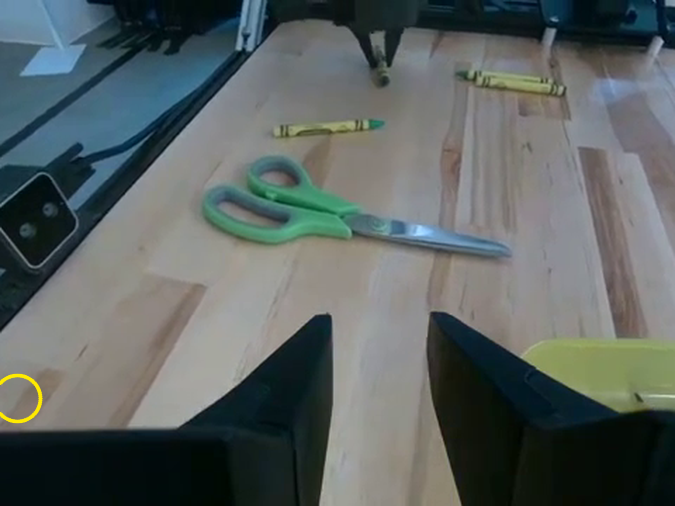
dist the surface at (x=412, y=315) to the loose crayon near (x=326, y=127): 19 centimetres
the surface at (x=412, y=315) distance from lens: 24 centimetres
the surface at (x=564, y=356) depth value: 20 centimetres
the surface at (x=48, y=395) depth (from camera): 21 centimetres
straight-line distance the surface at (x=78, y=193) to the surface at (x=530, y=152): 32 centimetres
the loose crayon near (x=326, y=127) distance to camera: 37 centimetres
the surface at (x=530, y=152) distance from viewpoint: 35 centimetres
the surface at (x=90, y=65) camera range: 237 centimetres
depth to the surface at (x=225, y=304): 25 centimetres
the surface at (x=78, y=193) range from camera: 29 centimetres
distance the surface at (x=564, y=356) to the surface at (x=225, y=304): 17 centimetres
